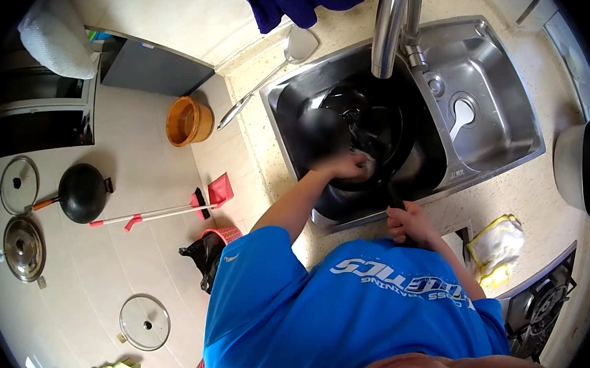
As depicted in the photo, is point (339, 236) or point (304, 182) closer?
point (304, 182)

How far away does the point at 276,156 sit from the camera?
0.501m

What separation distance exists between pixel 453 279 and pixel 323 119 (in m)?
0.512

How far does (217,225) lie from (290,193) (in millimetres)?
1492

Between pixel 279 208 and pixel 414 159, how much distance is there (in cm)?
39.1

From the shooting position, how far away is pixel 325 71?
478 millimetres

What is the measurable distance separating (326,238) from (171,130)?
1.604 m

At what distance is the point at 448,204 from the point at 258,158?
46.0 centimetres

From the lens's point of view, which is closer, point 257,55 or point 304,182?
point 304,182

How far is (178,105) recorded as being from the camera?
1.390 m

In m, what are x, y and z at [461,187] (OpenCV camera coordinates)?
(0.352, 0.002, 0.345)

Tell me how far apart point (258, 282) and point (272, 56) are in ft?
1.693

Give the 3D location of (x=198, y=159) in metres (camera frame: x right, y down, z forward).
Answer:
(-0.851, -0.223, 1.718)

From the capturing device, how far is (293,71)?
0.456m

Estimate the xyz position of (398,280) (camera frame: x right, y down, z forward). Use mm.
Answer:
(132, 121, 224)

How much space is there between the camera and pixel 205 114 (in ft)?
4.664

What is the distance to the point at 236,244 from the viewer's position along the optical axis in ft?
0.986

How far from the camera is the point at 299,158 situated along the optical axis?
0.561 m

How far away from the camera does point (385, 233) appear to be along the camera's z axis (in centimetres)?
42.6

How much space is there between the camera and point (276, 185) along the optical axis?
1.675ft
